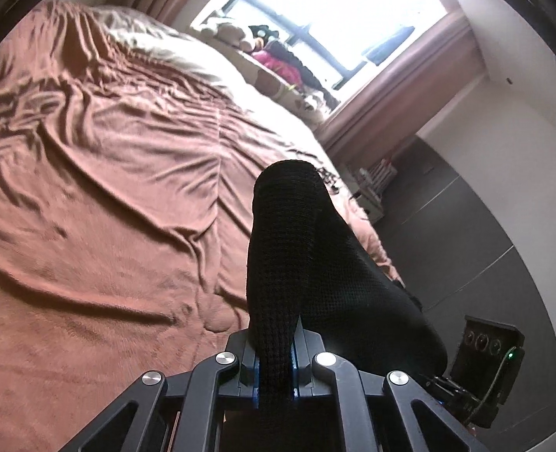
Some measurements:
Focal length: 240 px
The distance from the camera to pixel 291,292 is 9.6 centimeters.
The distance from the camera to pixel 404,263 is 157.7 centimeters.
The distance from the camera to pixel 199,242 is 31.9 centimeters.
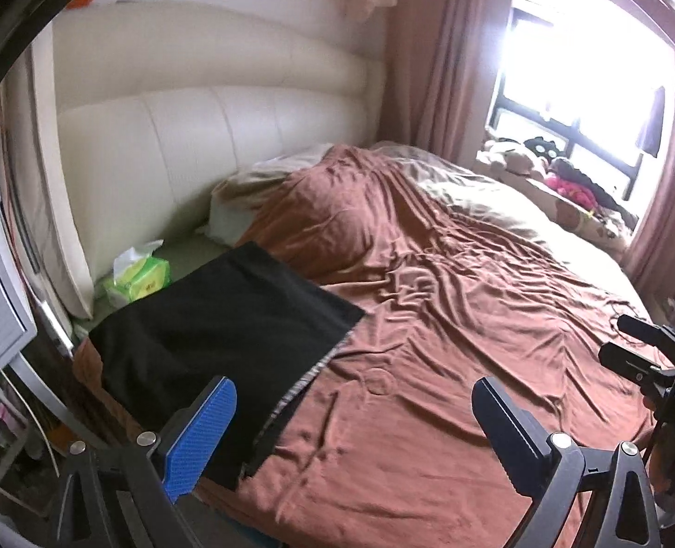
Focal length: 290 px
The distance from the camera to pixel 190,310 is 33.0 centimeters.
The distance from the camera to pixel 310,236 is 58.0 centimeters.
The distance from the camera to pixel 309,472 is 27.5 centimeters.
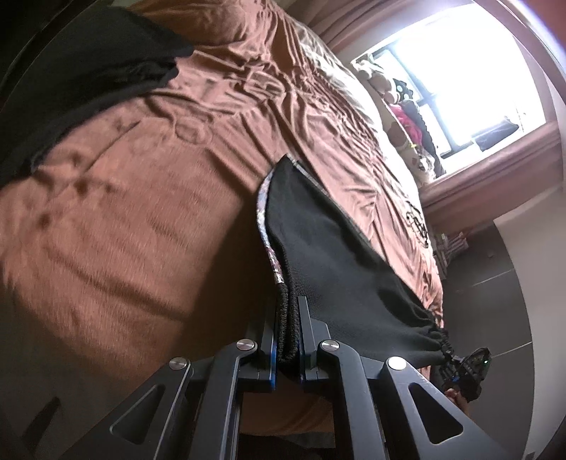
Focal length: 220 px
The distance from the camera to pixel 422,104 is 169.4 centimeters.
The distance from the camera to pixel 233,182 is 24.6 centimeters.
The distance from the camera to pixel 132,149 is 16.4 centimeters.
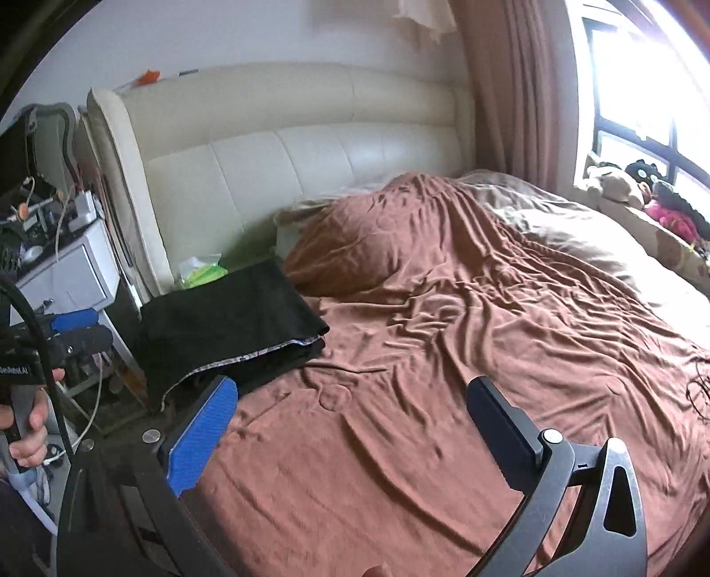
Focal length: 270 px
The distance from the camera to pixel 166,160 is 53.8 centimeters.
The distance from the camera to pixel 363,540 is 21.8 centimeters.
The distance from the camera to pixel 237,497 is 25.8 centimeters.
